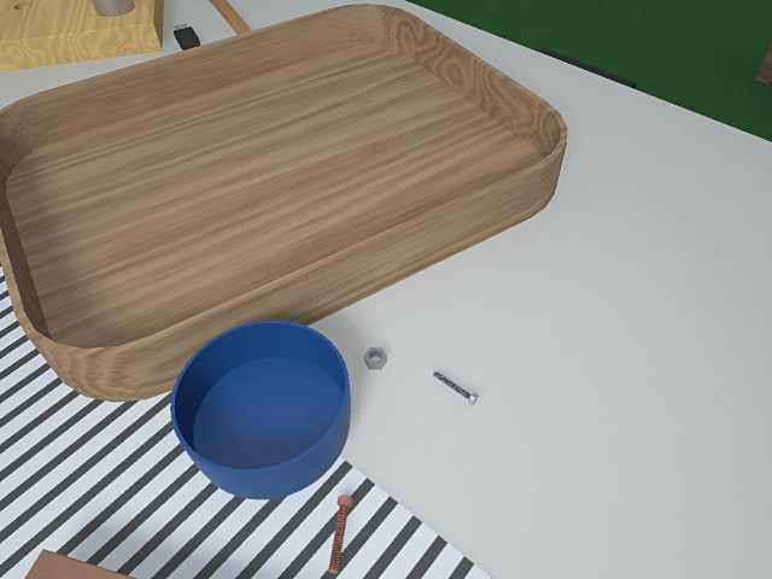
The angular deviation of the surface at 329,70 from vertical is 90 deg.
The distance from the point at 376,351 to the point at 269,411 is 5.8 cm.
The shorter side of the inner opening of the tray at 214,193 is 23.5 cm.
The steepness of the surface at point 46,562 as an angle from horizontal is 0 deg.
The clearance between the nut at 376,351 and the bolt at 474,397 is 2.4 cm.
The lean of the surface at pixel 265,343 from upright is 3 deg.
